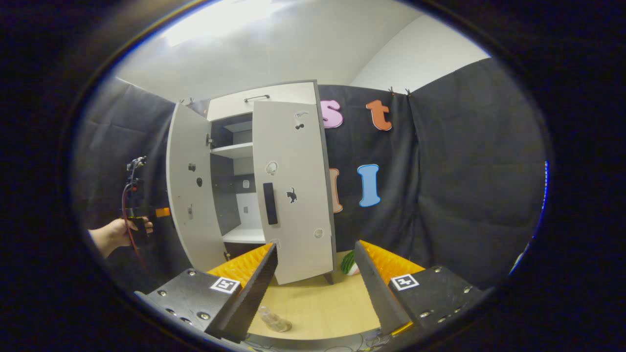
Farther one, the surface at (323, 293) or the surface at (406, 212)?

Looks like the surface at (406, 212).

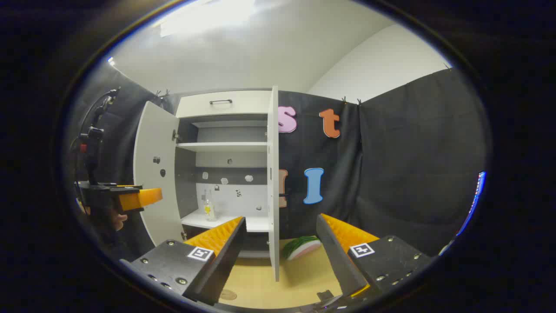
Farther one, the surface at (376, 71) or the bottle @ (209, 209)?

Looks like the surface at (376, 71).

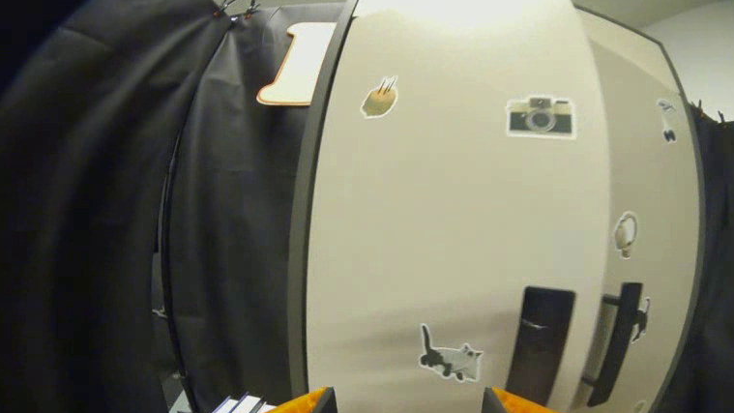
Farther one, the surface at (292, 317) or the surface at (185, 132)?

Looks like the surface at (185, 132).

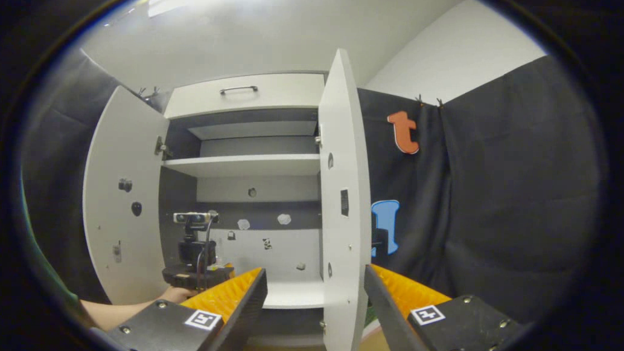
Farther one, the surface at (248, 65) or the surface at (308, 99)?

Looks like the surface at (248, 65).

